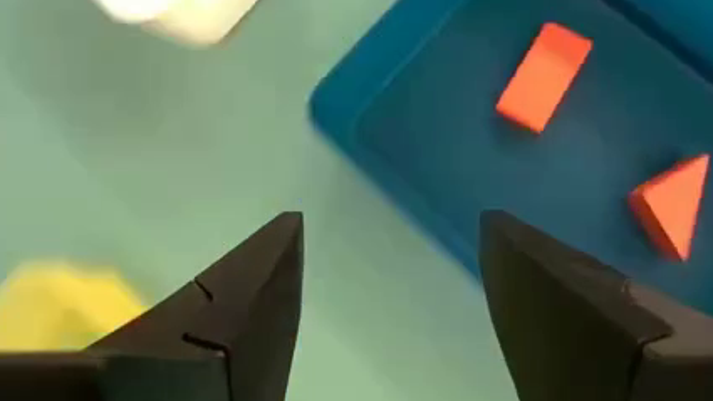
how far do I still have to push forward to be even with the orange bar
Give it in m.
0.224 meters
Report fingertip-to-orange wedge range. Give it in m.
0.243 meters
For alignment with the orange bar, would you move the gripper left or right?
Right
